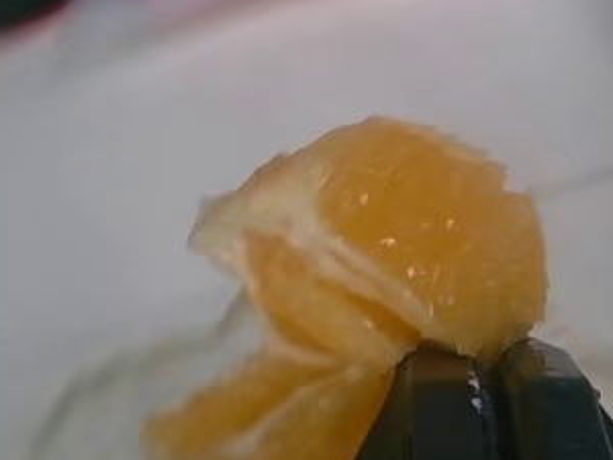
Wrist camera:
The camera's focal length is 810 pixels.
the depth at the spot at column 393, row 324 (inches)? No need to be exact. Roughly 3 in.
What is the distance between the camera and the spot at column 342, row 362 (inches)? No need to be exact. Roughly 4 in.
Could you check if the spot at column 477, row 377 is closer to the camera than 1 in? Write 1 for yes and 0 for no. 0
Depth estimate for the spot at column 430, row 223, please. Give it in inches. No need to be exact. Roughly 4 in.
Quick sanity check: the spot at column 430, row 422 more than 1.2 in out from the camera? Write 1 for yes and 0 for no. 1
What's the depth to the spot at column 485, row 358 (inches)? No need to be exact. Roughly 3 in.
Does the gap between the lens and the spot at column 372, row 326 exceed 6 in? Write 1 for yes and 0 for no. 0
